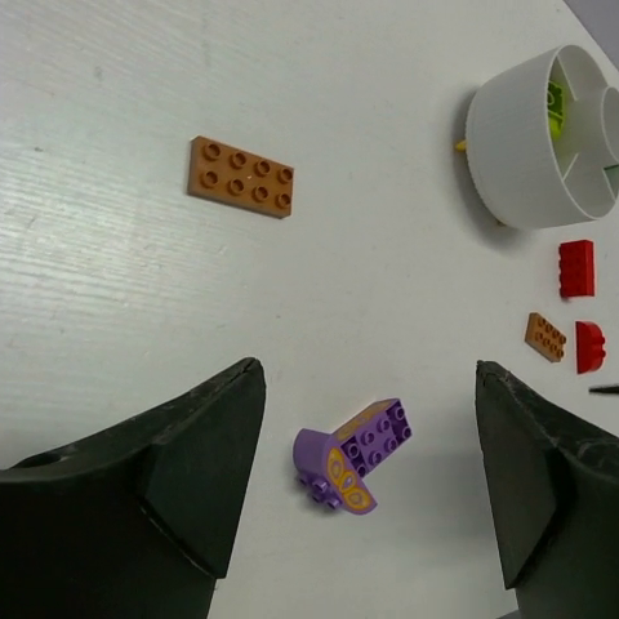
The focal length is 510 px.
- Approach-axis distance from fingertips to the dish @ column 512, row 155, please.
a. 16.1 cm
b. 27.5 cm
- b
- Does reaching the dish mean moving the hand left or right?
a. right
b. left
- a
